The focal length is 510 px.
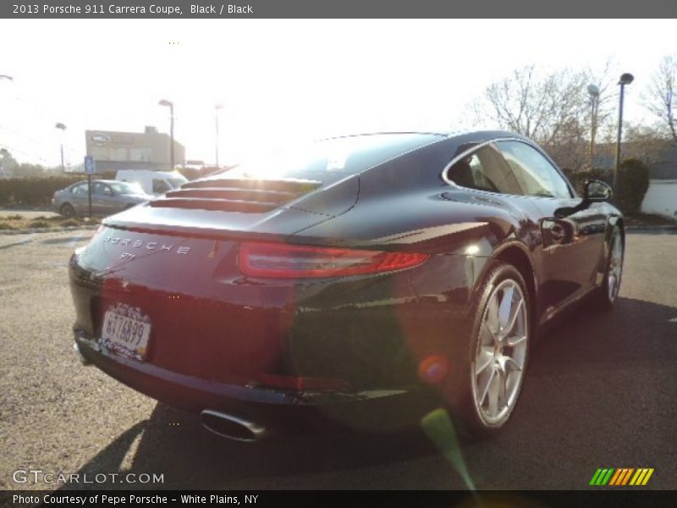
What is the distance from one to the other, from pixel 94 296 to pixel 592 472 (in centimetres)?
213

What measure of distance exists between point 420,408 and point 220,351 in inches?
29.5

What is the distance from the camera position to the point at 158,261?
6.19 feet

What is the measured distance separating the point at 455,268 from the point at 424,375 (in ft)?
1.39

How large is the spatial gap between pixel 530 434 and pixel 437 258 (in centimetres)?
104

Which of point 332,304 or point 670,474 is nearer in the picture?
point 332,304

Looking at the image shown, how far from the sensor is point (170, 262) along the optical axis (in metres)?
1.85

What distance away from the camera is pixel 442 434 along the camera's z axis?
2.13 meters

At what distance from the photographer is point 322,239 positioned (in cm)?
173

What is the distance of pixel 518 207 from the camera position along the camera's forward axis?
8.60 ft

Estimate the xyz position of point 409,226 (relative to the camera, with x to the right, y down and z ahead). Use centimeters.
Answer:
(26, -10, 191)

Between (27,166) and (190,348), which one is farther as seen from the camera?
(27,166)

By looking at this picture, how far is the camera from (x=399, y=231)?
1.86m

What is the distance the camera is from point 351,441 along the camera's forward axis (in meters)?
2.26

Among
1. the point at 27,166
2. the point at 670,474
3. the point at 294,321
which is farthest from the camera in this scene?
the point at 27,166

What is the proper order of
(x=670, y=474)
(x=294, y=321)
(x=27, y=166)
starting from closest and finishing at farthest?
(x=294, y=321) < (x=670, y=474) < (x=27, y=166)

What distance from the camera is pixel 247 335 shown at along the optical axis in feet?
5.52

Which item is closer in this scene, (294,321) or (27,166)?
(294,321)

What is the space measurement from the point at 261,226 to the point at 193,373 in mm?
566

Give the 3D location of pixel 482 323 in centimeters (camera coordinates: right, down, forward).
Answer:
(60, 29, 213)

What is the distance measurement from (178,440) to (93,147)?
265ft

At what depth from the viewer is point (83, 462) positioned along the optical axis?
2078mm

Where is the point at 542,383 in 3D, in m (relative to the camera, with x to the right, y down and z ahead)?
(1.16, 0.73, 2.91)
